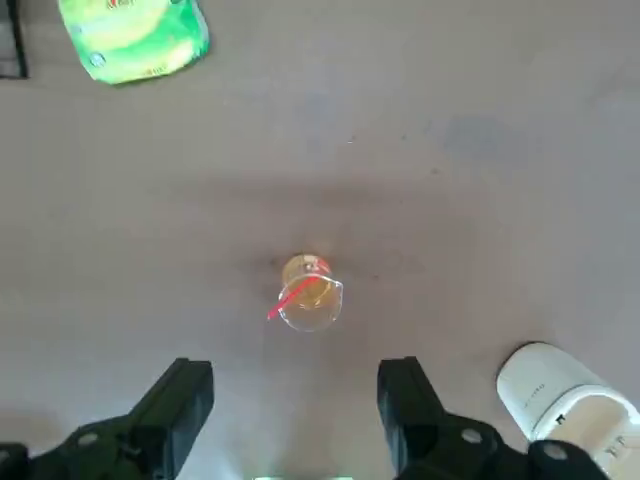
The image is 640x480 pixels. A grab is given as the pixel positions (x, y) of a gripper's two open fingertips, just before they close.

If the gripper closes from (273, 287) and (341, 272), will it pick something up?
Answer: Yes

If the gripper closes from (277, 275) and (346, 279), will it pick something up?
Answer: Yes

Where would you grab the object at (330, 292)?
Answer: [[276, 299], [339, 270]]

